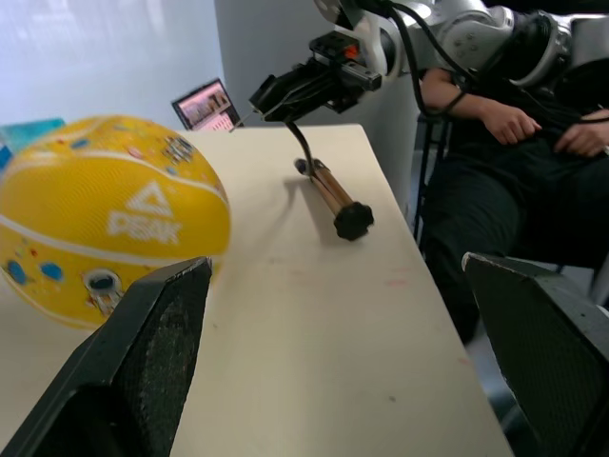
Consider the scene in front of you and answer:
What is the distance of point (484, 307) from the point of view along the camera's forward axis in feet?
0.304

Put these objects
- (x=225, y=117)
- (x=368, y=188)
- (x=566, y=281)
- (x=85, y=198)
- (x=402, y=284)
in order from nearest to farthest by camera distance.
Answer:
(x=566, y=281)
(x=85, y=198)
(x=402, y=284)
(x=368, y=188)
(x=225, y=117)

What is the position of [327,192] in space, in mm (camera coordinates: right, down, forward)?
(29, -42, 452)

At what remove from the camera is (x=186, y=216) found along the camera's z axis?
0.254m

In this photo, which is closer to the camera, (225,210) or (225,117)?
(225,210)

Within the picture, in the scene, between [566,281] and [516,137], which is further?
[516,137]

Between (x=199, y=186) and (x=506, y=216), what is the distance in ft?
2.598

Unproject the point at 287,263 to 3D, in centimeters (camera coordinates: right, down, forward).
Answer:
(-1.7, 3.7, 38.7)

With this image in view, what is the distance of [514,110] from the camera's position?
0.895 m

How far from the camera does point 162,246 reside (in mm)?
244

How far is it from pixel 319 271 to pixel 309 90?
0.564 feet

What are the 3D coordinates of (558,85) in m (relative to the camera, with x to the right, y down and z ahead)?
(0.234, -0.131, 0.337)

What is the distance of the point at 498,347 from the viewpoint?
8.7 cm

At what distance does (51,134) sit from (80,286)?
0.114m

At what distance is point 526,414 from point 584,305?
0.091ft

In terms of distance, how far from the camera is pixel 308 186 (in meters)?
0.527

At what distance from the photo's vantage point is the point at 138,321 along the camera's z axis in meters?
0.064

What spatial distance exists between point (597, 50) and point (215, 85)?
36.64 inches

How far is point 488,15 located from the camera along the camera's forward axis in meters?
0.328

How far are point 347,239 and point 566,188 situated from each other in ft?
2.322

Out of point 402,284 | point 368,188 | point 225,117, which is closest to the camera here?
point 402,284

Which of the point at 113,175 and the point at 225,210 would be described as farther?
the point at 225,210

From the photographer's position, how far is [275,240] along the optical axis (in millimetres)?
421
